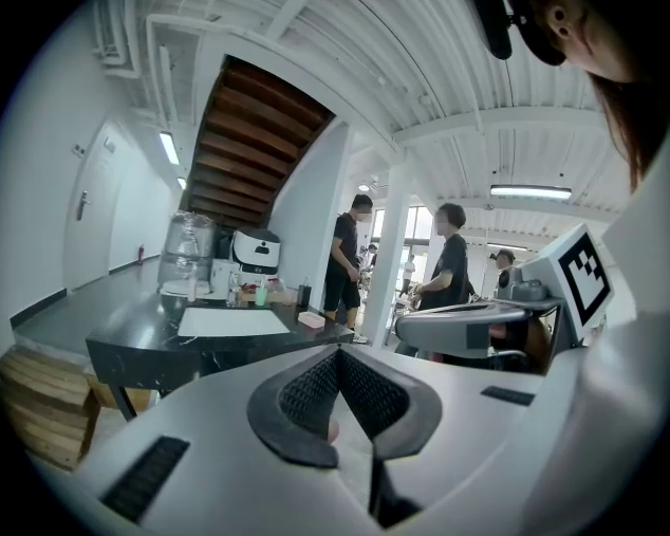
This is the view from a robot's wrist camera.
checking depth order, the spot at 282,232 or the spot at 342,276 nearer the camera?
The spot at 342,276.

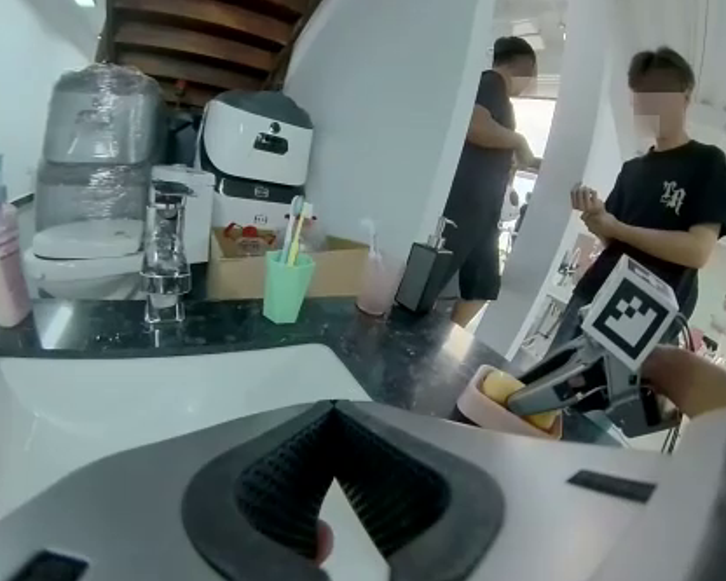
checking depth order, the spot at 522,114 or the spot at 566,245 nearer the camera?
The spot at 566,245.

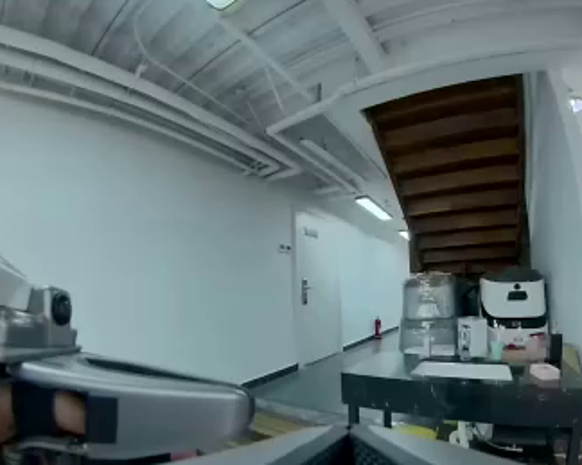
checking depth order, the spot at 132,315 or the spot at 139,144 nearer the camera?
The spot at 132,315.

